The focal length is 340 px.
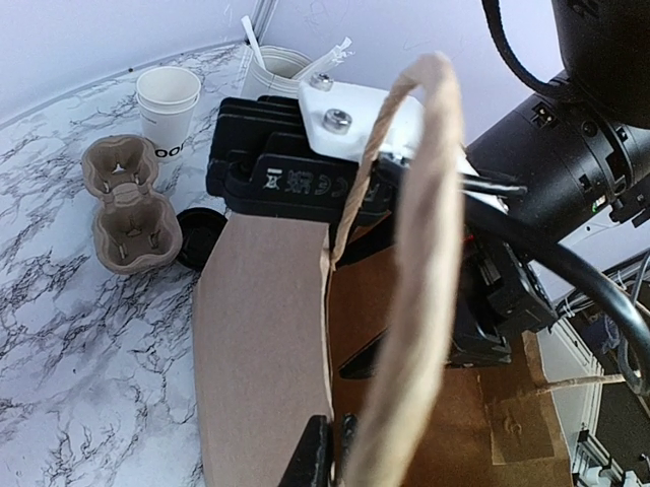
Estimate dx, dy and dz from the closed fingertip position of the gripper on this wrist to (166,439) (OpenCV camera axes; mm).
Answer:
(-179, 152, 209)

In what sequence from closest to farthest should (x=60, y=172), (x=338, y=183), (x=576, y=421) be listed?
(x=338, y=183), (x=60, y=172), (x=576, y=421)

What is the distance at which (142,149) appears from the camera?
1.368 feet

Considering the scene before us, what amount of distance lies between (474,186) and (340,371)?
106 mm

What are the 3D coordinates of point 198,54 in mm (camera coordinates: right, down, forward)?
(-295, -435, 638)

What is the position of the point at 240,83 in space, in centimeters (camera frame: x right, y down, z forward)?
(-18.8, -34.3, 63.4)

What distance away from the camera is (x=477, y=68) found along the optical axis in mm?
538

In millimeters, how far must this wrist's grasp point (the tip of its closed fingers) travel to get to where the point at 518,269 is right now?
81

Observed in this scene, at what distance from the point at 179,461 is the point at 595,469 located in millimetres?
844

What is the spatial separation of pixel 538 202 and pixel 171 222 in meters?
0.383

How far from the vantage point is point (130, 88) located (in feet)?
1.682

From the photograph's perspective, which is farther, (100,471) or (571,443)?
(571,443)

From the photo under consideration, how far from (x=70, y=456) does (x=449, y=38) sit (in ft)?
2.771

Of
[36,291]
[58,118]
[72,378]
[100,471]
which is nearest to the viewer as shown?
[100,471]

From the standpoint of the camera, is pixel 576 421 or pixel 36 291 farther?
pixel 576 421

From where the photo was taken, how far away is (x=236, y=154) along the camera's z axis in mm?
82

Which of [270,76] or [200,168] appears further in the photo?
[200,168]

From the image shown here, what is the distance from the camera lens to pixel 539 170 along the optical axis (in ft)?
0.348

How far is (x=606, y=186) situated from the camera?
4.01 inches

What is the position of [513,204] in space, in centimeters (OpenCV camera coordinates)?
(6.6, -1.7, 11.1)

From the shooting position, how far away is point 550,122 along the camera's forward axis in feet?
0.346

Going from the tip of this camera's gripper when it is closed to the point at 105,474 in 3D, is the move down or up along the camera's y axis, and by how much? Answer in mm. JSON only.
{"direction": "down", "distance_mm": 183}

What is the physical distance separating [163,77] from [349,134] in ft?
1.451

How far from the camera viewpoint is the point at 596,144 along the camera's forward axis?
95mm

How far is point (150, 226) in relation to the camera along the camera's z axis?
1.316 feet

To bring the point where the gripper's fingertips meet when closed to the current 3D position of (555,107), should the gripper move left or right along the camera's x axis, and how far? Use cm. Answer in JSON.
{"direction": "right", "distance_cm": 8.6}

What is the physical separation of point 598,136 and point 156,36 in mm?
753
